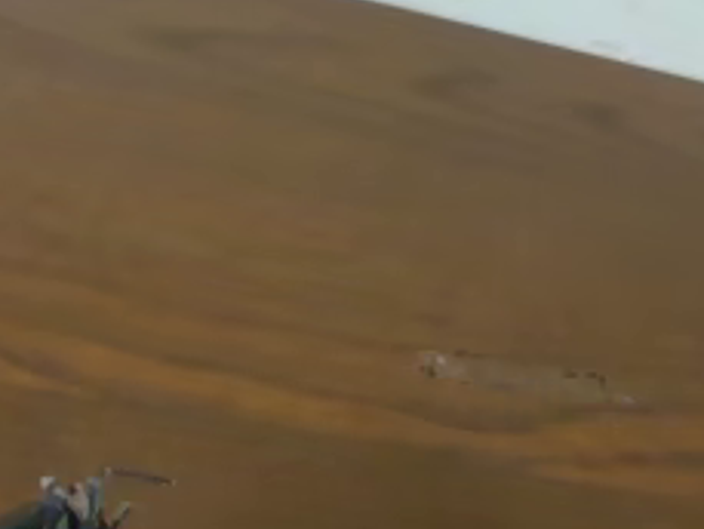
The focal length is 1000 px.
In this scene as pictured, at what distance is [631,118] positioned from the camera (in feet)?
1.790

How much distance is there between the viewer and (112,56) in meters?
0.505

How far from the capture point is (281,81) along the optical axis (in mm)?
514

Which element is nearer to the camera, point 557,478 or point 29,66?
point 557,478

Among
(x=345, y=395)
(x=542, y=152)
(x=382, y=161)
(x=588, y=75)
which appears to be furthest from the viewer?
(x=588, y=75)

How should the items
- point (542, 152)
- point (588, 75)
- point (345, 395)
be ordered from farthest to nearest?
1. point (588, 75)
2. point (542, 152)
3. point (345, 395)

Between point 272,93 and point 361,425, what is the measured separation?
217 millimetres

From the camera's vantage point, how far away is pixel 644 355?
1.262 ft

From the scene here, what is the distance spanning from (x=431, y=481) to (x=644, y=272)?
0.532 ft

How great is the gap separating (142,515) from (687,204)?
305 millimetres

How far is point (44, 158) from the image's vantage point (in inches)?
16.93

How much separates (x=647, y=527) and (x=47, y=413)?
0.190 meters

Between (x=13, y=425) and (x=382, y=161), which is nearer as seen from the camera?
(x=13, y=425)

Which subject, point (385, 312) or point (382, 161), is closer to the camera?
point (385, 312)

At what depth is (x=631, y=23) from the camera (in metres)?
0.590

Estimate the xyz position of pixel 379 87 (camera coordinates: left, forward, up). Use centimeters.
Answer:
(-1.6, 52.5, 9.2)

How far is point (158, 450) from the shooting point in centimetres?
31.9

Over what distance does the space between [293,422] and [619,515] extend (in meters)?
0.110

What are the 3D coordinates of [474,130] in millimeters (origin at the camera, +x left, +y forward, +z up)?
(-64, 506, 68)

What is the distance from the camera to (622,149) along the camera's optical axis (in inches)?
20.35

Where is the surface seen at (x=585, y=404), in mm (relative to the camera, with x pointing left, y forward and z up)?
(-86, 358, -51)

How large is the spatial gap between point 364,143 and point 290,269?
0.343 feet

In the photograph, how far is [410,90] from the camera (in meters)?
0.528
